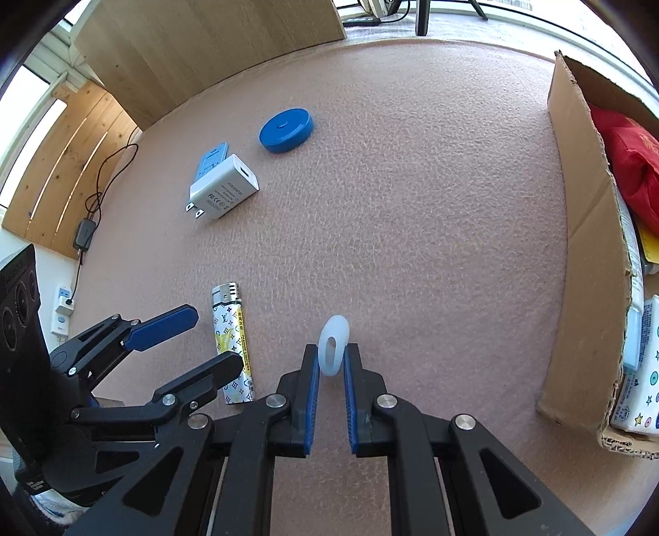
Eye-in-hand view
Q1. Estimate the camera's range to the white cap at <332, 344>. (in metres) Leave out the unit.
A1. 0.117

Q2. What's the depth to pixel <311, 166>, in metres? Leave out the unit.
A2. 0.180

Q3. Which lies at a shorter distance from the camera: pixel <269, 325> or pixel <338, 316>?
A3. pixel <338, 316>

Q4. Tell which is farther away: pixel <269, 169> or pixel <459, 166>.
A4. pixel <269, 169>

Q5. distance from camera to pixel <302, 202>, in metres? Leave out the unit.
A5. 0.173

